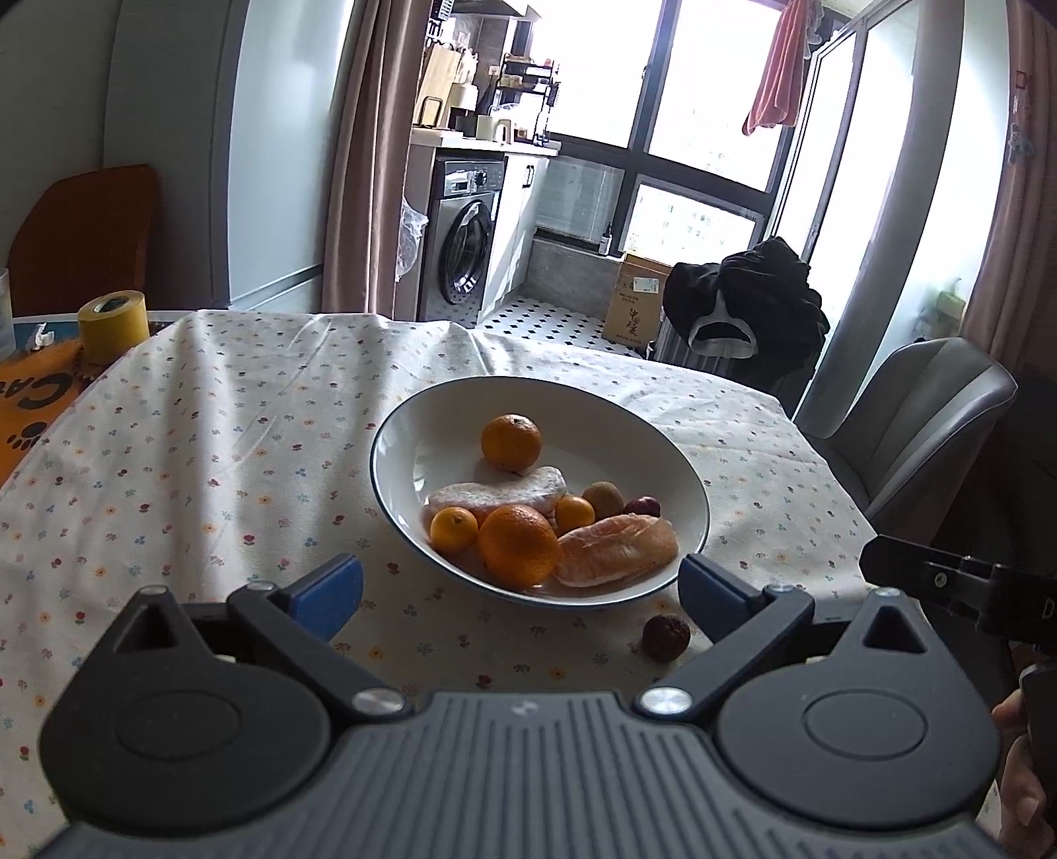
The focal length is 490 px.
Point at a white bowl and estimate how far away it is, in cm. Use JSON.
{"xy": [427, 445], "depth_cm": 31.2}
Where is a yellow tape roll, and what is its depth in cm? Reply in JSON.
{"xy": [111, 323], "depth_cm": 33.3}
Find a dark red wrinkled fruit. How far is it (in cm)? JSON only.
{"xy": [666, 634], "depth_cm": 22.8}
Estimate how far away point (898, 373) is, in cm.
93.5
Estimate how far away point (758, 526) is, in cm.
33.6
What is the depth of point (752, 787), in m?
0.041
